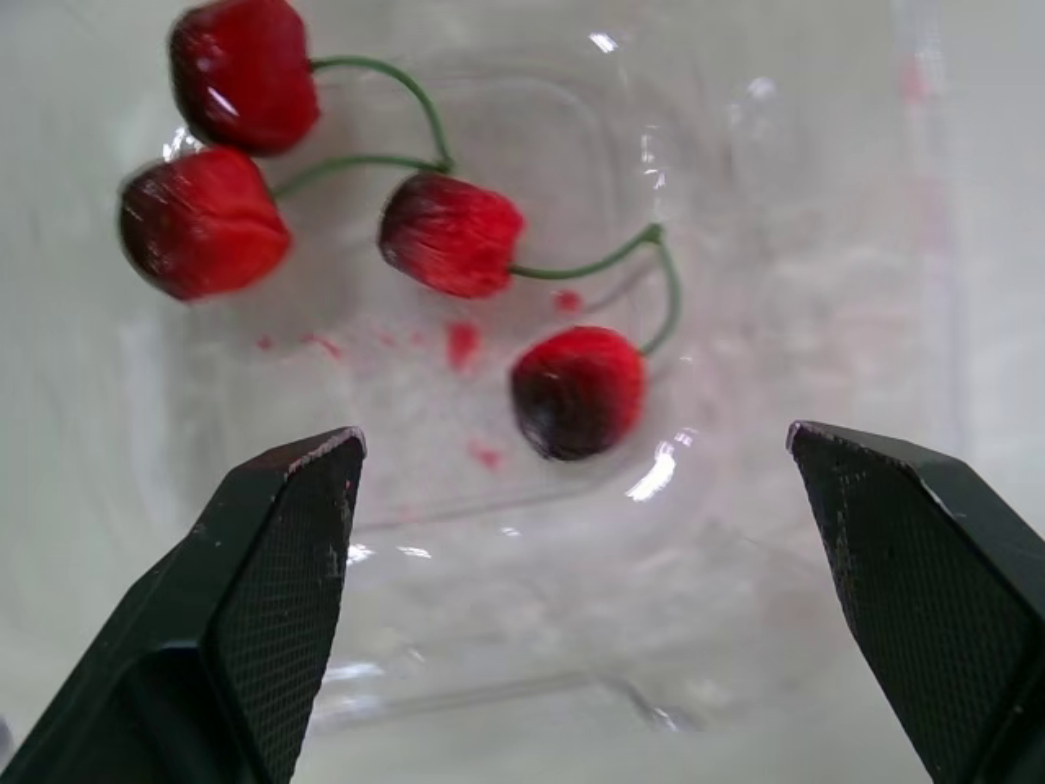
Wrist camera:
Operator: After a left-right mirror of this image, would the green stem located at (320,64) sit in the right or left half?
Robot: right
Operator: Scanning the photo from top to bottom, which of the red cherry located at (204,232) or the green stem located at (320,64) would you reach last?
Robot: the red cherry
Operator: If a crop mistakenly cut the green stem located at (320,64) out of the photo, which half was removed, right or left?
Robot: left
